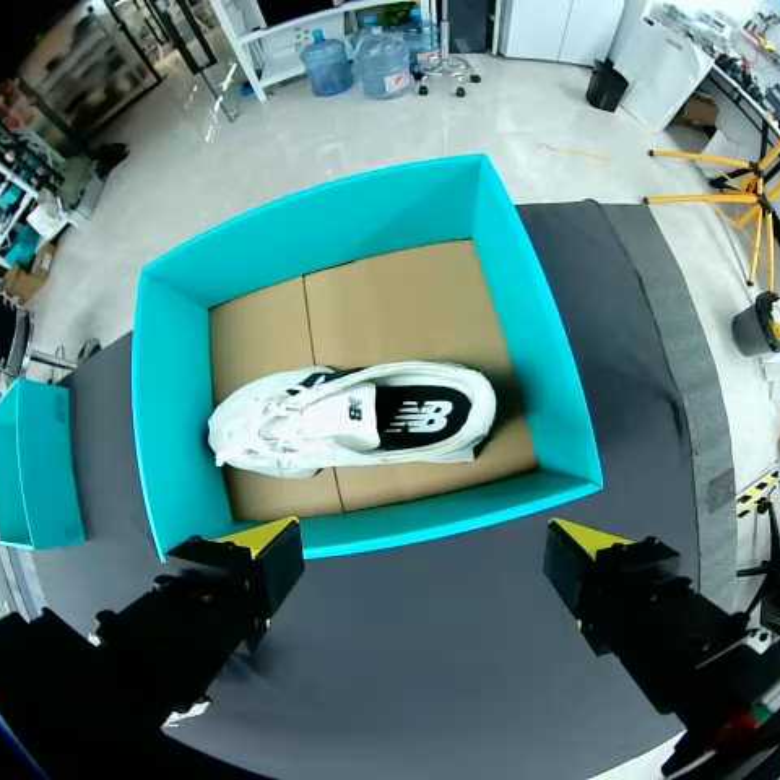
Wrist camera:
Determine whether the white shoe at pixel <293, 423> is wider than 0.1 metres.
No

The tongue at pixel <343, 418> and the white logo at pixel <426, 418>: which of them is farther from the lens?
The white logo

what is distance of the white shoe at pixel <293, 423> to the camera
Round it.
27 centimetres

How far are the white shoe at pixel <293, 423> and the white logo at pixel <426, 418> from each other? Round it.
12 centimetres

